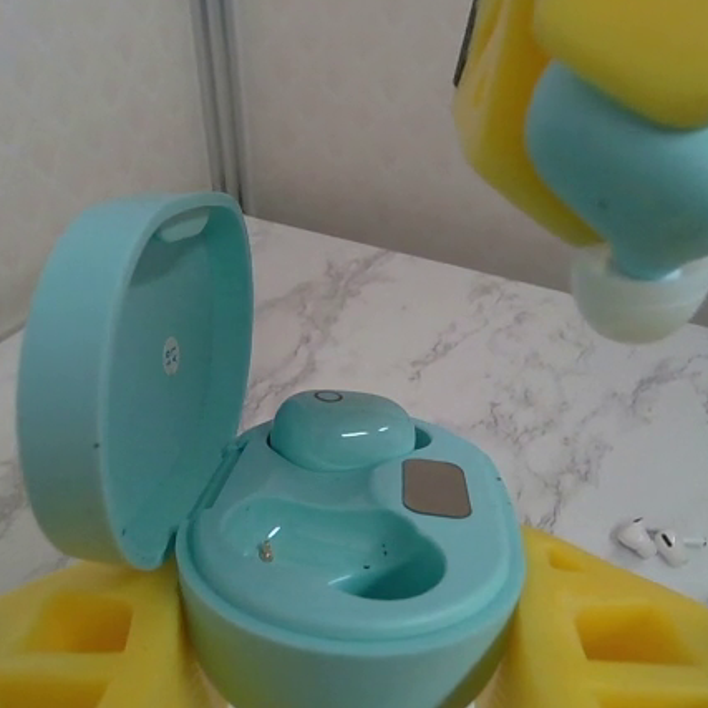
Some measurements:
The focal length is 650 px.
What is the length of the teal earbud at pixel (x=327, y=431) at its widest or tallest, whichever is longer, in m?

0.020 metres

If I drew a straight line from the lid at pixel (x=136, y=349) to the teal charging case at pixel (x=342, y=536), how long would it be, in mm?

32 millimetres

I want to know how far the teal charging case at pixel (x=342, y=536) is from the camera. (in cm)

7.5 centimetres

